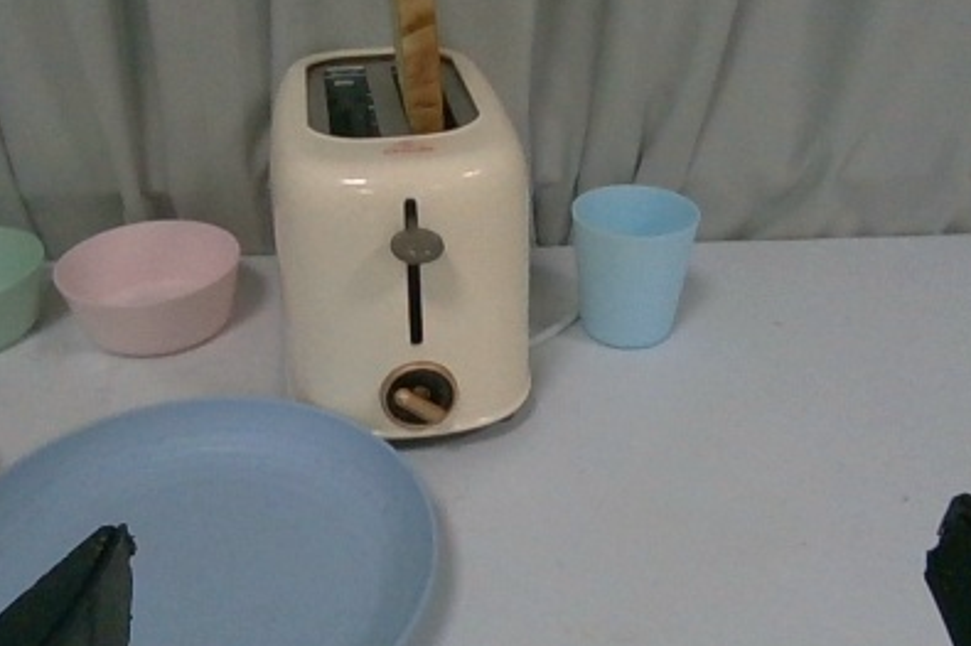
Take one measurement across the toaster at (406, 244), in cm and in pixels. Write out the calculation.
Real span ≈ 12.7 cm
Opposite edges: (276, 244), (529, 244)
Span in pixels = 529 - 276 = 253 px
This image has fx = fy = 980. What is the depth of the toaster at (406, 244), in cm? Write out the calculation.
Depth = focal length × real span / span in pixels = 980 × 12.7 / 253 = 49.2 cm
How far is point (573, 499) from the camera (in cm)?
49.6
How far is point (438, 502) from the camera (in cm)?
49.7
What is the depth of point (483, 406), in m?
0.518
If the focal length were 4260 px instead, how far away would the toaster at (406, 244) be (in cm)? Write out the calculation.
Depth = focal length × real span / span in pixels = 4260 × 12.7 / 253 = 213.8 cm
